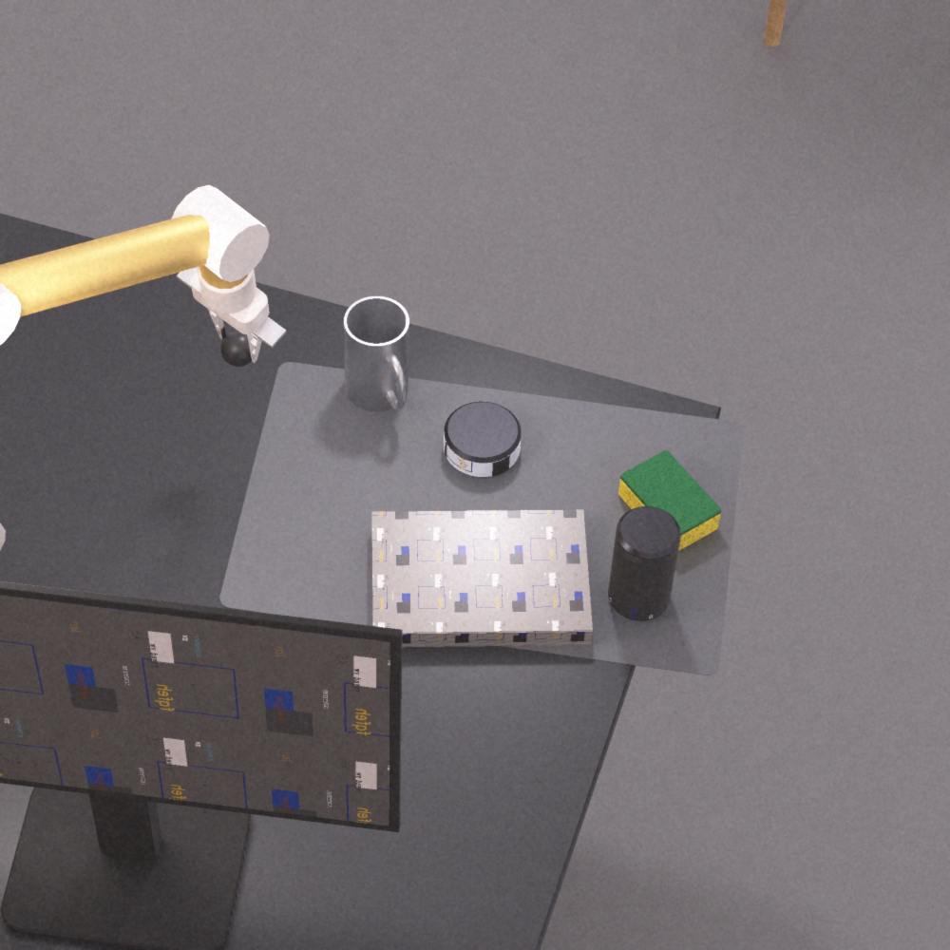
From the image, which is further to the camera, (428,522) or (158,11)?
(158,11)

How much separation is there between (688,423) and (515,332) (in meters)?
0.987

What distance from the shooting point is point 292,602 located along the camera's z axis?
8.278ft

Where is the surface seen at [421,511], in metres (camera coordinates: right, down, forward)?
(-0.057, 0.039, 2.567)

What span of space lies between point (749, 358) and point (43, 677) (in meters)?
1.787

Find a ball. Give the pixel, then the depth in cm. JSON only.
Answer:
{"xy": [236, 349], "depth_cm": 251.9}

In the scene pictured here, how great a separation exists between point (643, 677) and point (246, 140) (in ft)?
3.852

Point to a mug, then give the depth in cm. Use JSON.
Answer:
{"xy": [376, 353], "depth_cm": 260.0}

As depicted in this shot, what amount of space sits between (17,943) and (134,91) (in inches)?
77.58

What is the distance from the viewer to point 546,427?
2.675 metres

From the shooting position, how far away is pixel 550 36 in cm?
403.7

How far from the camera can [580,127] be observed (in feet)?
12.827

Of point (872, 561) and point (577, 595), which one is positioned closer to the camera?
point (577, 595)

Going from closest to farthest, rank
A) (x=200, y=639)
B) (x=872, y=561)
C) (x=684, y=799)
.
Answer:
(x=200, y=639) → (x=684, y=799) → (x=872, y=561)

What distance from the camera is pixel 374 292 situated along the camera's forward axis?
3683mm

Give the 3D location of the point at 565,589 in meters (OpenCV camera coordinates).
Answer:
(0.095, 0.120, 2.512)

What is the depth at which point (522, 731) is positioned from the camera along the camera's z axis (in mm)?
2438

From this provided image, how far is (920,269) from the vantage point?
12.288ft

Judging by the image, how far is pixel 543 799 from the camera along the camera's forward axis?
2.392 m
